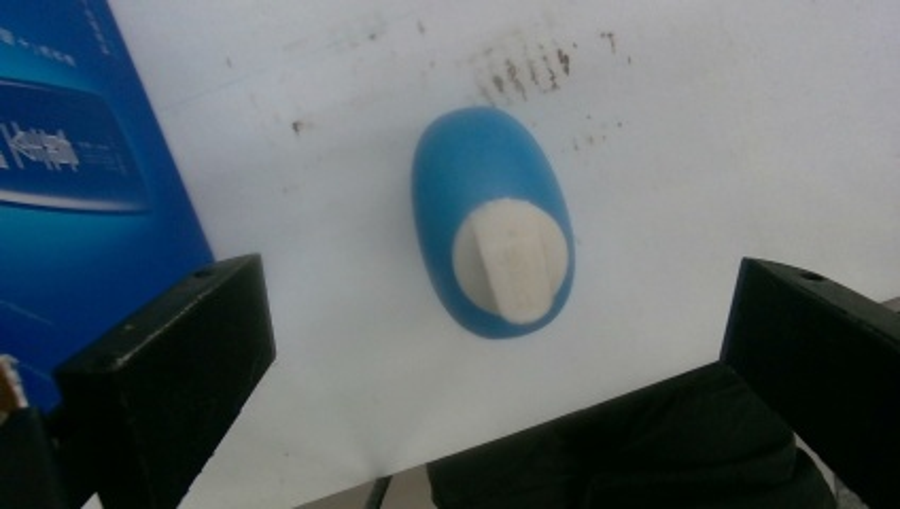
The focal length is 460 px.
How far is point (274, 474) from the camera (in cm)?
34.0
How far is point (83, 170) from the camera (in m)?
0.218
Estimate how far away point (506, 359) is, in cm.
33.2
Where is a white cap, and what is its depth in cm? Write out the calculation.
Pixel: (510, 249)
Opposite edges: (458, 232), (561, 283)
Apparent size = sqrt((561 - 458)**2 + (283 - 232)**2) = 115 px
Actual size ~ 3.1 cm
Depth = focal length * actual size / apparent size = 460 * 3.1 / 115 = 12.4 cm
